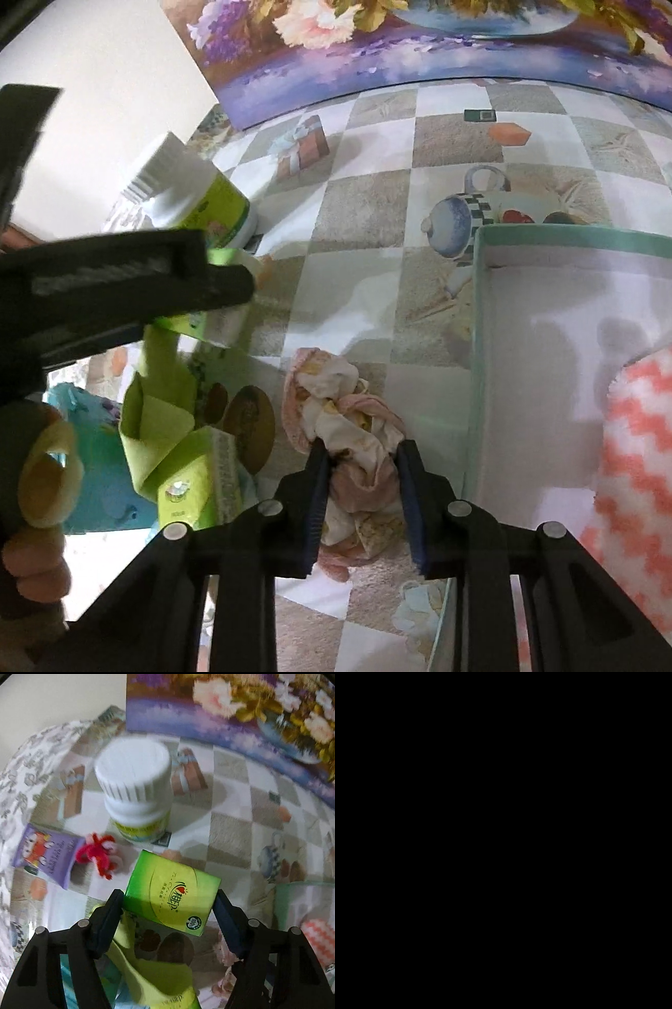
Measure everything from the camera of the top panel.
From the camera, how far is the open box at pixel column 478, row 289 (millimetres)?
Approx. 116 millimetres
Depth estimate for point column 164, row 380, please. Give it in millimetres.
Approx. 172 millimetres
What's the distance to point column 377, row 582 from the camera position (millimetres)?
Approx. 113 millimetres
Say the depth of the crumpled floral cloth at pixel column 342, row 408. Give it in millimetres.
Approx. 126 millimetres
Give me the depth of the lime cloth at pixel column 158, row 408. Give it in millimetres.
Approx. 145 millimetres
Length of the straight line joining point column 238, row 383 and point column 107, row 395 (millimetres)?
Approx. 184 millimetres
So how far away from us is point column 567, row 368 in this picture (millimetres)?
Approx. 109 millimetres
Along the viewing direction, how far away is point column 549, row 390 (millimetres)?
Approx. 110 millimetres
